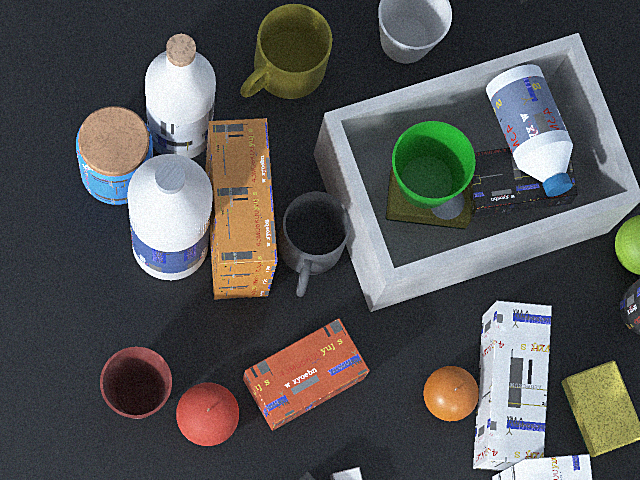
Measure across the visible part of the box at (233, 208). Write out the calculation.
Real size ≈ 6.4 cm
Opposite edges: (211, 210), (272, 206)
Size in the image = √((272 − 211)² + (210 − 206)²) = 61 px
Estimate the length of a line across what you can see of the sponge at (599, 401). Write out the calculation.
Real size ≈ 9.3 cm
Opposite edges: (587, 370), (617, 447)
Size in the image = √((617 − 587)² + (447 − 370)²) = 83 px
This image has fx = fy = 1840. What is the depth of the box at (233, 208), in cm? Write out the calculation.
Distance = focal length × real size ÷ size in the image = 1840 × 6.4 ÷ 61 = 193.0 cm
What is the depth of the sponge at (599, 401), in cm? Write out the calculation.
Distance = focal length × real size ÷ size in the image = 1840 × 9.3 ÷ 83 = 206.2 cm
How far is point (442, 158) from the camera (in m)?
2.089
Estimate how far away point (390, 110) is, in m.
2.040
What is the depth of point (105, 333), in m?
2.107
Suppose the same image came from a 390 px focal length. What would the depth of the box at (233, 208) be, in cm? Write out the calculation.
Distance = focal length × real size ÷ size in the image = 390 × 6.4 ÷ 61 = 40.9 cm
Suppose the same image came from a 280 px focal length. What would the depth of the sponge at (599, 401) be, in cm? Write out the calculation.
Distance = focal length × real size ÷ size in the image = 280 × 9.3 ÷ 83 = 31.4 cm
